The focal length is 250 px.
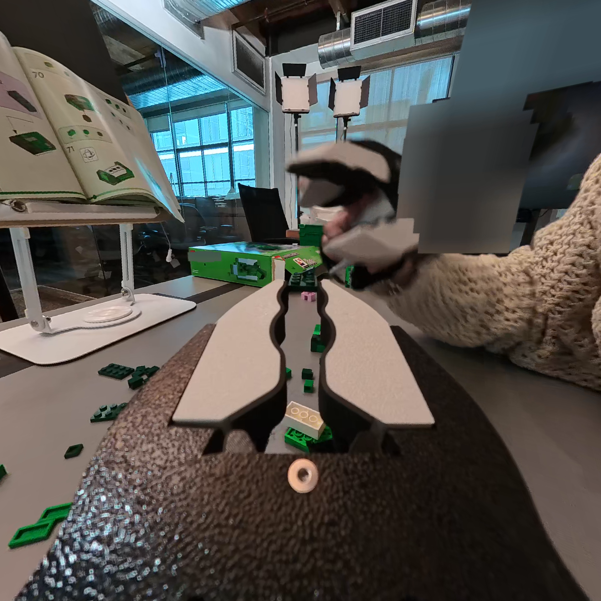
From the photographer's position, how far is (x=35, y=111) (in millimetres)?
277

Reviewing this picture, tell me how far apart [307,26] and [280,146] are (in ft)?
4.878

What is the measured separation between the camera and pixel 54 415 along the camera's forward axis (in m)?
0.213

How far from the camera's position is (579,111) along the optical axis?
1.500m

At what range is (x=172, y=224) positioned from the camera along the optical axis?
348.3 cm

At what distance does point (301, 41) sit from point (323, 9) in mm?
425

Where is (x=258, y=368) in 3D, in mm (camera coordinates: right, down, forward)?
(-13, 21, 77)

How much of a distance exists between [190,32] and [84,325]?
379.6 centimetres

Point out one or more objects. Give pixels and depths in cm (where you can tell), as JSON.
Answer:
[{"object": "white stand", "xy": [97, 321], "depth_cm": 36.8}, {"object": "white brick", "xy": [304, 419], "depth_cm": 19.3}, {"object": "knitted sleeve", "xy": [487, 309], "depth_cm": 27.5}, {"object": "grey table", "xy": [166, 341], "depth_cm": 33.6}, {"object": "green box", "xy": [240, 265], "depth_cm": 59.1}, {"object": "small dark green Lego plate", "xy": [302, 280]}]

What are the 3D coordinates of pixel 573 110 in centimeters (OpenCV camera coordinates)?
(152.5, -106.2, 140.8)

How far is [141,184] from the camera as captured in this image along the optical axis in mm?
348

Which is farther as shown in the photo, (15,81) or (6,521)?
(15,81)

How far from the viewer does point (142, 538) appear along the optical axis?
4.1cm

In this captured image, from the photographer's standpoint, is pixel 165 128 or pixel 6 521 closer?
pixel 6 521

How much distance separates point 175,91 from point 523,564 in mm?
5648

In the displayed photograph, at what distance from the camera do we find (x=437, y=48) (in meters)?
3.228

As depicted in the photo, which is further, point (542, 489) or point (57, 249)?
point (57, 249)

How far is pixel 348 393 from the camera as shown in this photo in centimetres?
7.0
